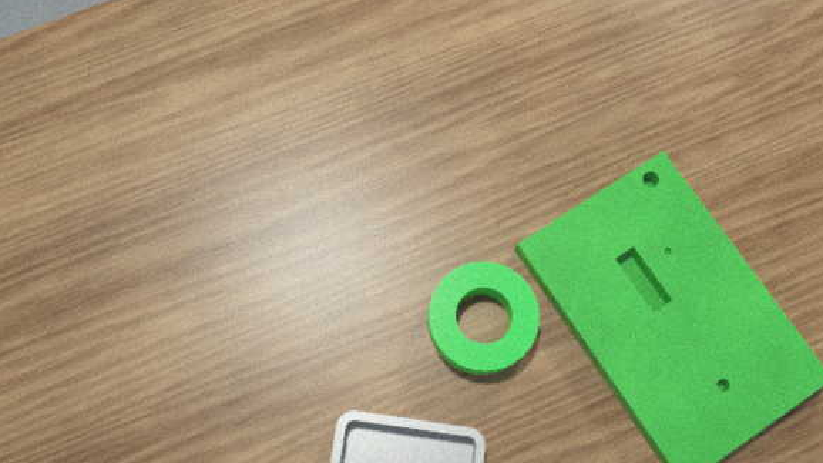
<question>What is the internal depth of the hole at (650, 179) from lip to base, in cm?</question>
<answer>1.2 centimetres</answer>
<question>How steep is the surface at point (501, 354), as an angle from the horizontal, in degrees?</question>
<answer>0 deg</answer>
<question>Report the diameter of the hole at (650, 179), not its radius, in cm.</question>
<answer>1.0 centimetres</answer>
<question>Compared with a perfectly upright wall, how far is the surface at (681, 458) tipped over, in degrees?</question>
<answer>90 deg</answer>
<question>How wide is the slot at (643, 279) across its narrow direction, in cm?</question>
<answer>1.3 centimetres</answer>
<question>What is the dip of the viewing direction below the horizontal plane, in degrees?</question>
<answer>74 deg</answer>
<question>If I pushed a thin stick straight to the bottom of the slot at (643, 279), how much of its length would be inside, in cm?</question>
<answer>1.2 centimetres</answer>
